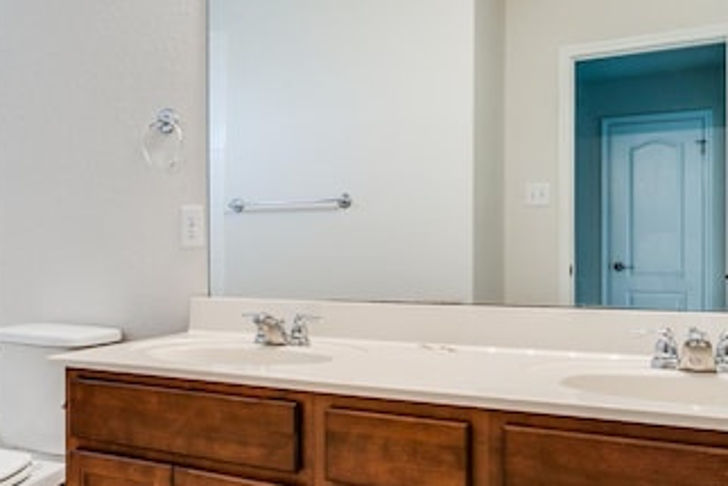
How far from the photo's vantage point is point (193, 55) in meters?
2.12

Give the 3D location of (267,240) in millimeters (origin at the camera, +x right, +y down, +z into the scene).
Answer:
(-278, -6, 2028)

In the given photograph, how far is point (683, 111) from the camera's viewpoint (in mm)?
1640

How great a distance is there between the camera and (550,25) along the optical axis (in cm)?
174

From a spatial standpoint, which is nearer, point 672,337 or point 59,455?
point 672,337

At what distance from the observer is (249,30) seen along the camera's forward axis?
6.70 ft

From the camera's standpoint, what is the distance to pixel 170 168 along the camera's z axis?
2.15 metres

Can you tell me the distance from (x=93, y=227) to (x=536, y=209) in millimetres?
1381

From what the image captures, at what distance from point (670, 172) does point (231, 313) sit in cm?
116

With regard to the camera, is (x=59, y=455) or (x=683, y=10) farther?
(x=59, y=455)

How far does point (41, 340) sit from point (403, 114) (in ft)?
4.13

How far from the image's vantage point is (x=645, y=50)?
1.67 metres

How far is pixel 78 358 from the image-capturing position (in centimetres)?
158

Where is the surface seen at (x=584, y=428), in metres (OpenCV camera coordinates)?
(0.33, 0.28, 1.15)

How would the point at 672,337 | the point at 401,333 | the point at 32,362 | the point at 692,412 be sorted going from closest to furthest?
the point at 692,412 → the point at 672,337 → the point at 401,333 → the point at 32,362

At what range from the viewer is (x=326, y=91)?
1953 millimetres

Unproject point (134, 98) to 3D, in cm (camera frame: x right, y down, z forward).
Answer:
(-73, -46, 221)

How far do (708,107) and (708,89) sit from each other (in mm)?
38

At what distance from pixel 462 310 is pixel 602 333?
312 mm

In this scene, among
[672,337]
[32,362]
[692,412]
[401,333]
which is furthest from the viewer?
[32,362]

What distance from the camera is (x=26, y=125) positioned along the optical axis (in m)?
2.39

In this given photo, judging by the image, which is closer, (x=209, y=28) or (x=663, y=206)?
(x=663, y=206)

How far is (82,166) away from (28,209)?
29cm
